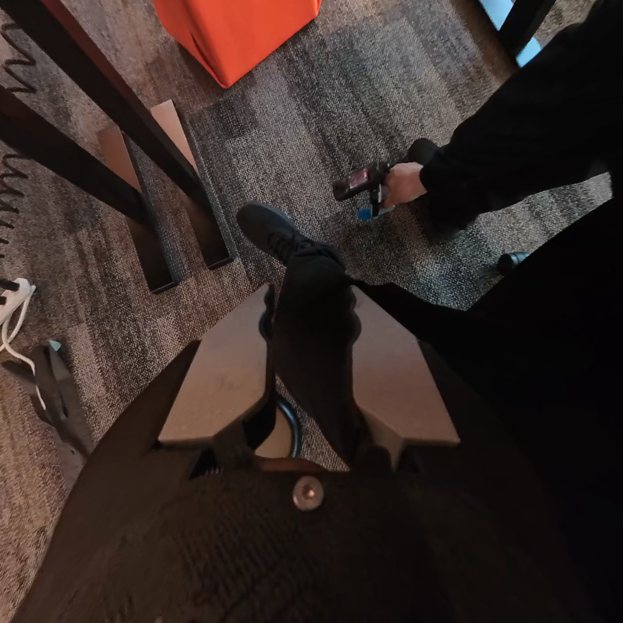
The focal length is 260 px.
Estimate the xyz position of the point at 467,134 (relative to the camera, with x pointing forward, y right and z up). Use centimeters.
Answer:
(40.8, 24.3, 27.7)

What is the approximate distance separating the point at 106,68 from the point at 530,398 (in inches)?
30.21

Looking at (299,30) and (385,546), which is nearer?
(385,546)

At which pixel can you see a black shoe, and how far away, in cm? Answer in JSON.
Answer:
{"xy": [269, 232], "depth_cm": 72.0}

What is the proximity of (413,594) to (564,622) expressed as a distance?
2.2 cm

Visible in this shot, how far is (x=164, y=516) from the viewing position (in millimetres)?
47

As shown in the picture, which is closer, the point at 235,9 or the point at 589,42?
the point at 589,42

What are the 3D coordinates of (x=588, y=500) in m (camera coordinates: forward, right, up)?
(0.115, 0.122, -0.083)

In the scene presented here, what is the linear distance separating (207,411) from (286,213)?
0.779 metres

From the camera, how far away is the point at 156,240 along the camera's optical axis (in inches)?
30.73

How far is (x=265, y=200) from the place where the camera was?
78.8cm

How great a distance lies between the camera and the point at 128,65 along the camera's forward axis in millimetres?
884

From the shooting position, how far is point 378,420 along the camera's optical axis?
67 millimetres

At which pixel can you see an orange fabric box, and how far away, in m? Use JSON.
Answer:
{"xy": [236, 33], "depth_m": 0.728}

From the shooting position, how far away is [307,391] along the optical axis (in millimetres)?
296

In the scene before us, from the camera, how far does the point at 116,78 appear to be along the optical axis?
1.631ft

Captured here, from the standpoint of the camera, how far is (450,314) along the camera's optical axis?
238mm

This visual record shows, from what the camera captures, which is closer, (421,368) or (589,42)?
(421,368)

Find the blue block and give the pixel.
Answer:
[364, 213]

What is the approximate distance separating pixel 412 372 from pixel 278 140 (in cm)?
91.9
